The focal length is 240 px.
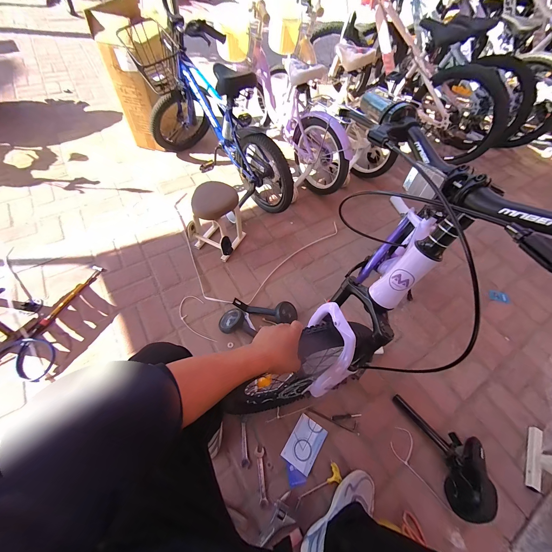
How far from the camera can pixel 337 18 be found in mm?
1318

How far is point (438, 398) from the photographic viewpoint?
0.886 meters

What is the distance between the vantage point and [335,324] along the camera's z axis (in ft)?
1.650

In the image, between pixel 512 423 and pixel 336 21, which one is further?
pixel 336 21

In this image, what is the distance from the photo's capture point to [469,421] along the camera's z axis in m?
0.862

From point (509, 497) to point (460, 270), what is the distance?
891 mm

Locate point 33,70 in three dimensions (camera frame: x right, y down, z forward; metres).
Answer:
(-1.547, -1.312, 1.536)

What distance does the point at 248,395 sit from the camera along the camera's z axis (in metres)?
0.702

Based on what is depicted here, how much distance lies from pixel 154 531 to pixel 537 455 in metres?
1.156

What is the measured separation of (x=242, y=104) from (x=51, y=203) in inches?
46.08

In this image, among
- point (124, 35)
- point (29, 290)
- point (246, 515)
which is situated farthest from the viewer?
point (29, 290)

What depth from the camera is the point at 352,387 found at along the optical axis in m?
0.876

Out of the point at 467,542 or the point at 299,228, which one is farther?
the point at 299,228

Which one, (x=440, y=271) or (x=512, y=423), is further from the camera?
(x=440, y=271)

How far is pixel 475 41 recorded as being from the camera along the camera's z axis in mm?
1619

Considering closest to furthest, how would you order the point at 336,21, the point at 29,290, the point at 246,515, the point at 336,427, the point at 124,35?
the point at 246,515
the point at 336,427
the point at 124,35
the point at 29,290
the point at 336,21

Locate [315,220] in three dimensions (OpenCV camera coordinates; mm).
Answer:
(216, -303, 1306)

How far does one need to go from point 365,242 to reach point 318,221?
1.043ft

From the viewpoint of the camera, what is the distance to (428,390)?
0.905m

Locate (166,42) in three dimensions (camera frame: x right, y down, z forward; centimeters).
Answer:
(-44.5, -95.0, 97.7)

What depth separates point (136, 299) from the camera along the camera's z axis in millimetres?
1036

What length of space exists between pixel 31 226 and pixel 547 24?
3357mm

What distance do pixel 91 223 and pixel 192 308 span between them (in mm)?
774
